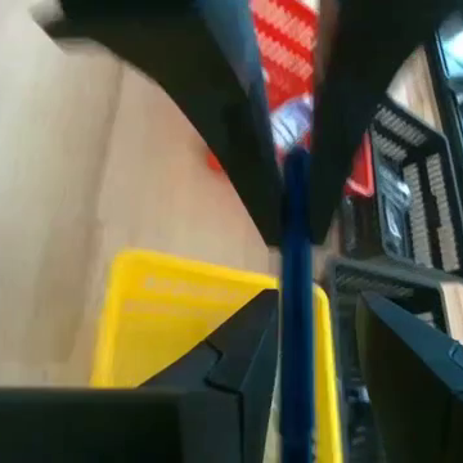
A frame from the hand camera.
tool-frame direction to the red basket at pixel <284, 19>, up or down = up
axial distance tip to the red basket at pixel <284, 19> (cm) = 26.7
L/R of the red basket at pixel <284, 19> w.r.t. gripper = left
